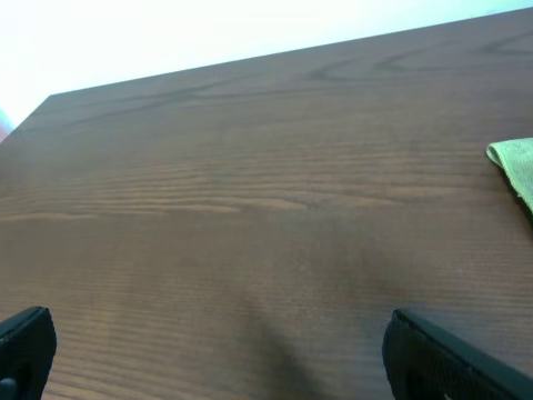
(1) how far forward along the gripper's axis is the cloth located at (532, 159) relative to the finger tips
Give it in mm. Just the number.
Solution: 202
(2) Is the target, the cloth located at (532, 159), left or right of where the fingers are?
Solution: right
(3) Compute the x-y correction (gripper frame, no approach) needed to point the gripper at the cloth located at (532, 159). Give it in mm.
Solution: right: 255 / down: 24
